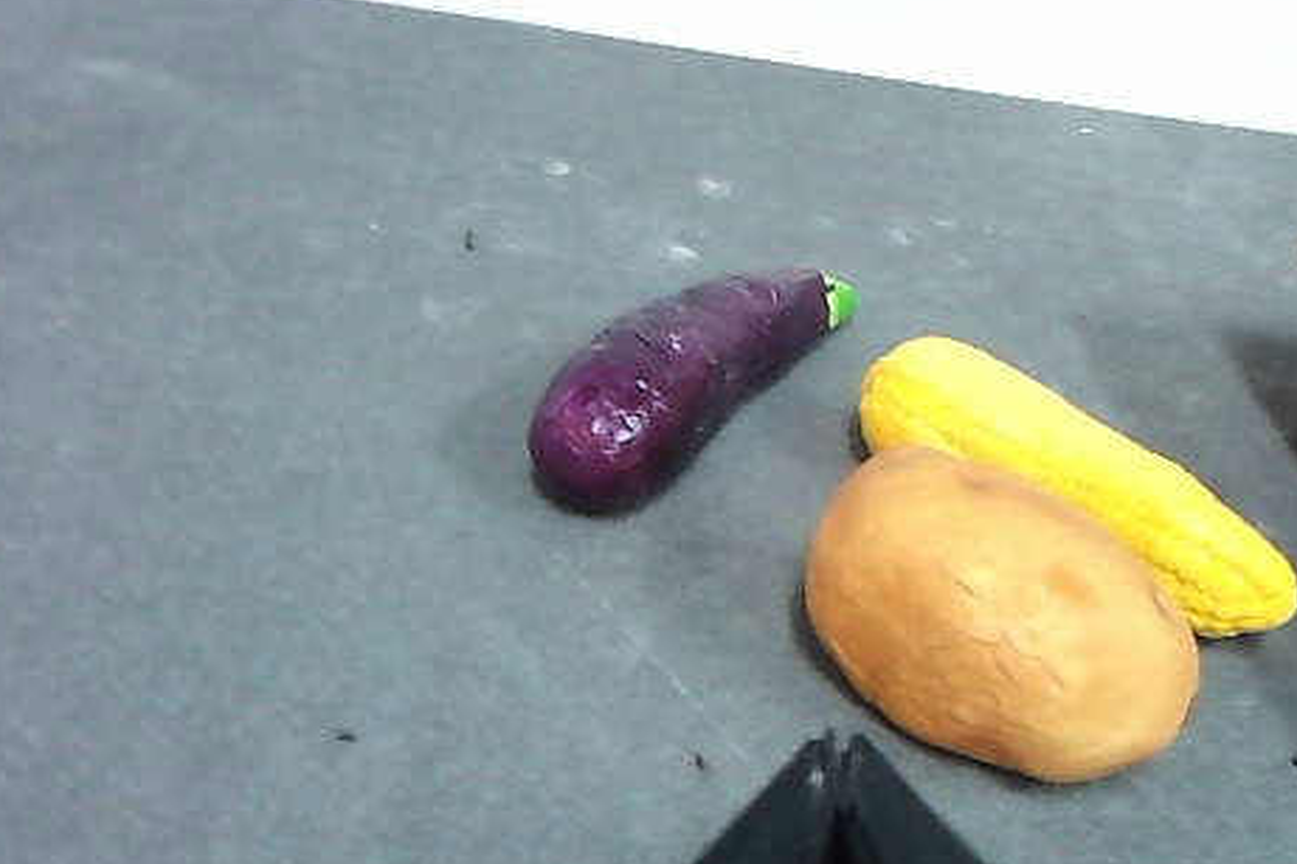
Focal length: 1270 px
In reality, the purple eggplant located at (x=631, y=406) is 4.0 cm wide.
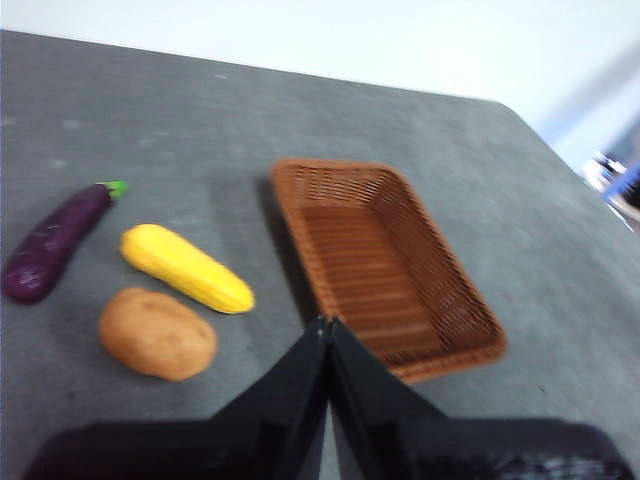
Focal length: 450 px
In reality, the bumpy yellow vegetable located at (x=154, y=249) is 4.2 cm wide.
